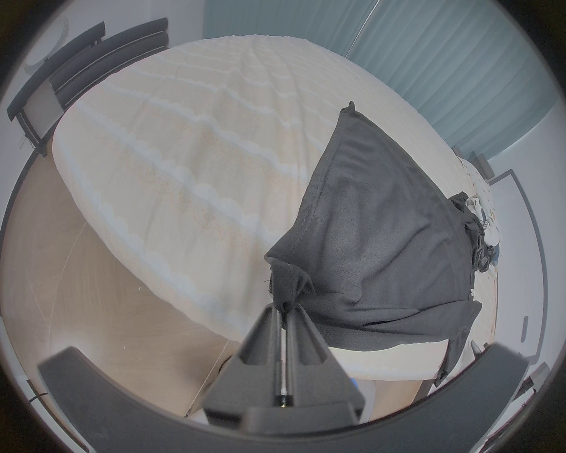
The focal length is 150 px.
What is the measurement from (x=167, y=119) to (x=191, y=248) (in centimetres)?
17.7

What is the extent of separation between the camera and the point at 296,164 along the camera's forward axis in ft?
0.56

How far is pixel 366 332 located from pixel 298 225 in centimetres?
14.4

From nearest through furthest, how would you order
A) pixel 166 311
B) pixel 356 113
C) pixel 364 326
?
pixel 364 326 → pixel 356 113 → pixel 166 311

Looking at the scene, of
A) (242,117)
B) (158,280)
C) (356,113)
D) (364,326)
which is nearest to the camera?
(158,280)

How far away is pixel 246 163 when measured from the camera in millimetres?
154

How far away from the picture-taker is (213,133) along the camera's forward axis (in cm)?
15.5

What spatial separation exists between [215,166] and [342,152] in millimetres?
172

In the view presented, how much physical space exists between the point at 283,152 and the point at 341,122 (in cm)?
15.4

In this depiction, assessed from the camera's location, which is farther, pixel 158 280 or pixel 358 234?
pixel 358 234

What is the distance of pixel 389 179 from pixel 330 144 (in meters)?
0.12

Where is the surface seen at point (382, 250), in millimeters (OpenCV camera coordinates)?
(117, 28, 157)

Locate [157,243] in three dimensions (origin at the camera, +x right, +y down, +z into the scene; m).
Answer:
(-0.108, 0.015, 0.109)

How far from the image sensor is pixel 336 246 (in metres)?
0.14

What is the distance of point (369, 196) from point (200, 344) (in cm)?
62.8

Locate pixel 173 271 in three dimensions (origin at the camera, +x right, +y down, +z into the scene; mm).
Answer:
(-91, 37, 109)

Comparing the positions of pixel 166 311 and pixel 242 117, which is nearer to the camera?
pixel 242 117

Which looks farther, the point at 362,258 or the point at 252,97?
the point at 252,97

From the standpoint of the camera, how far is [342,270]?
13.8cm

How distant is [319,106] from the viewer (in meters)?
0.24

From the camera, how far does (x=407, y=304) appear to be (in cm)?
15.4

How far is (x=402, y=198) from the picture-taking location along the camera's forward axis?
21.0 cm

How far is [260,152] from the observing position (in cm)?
16.4
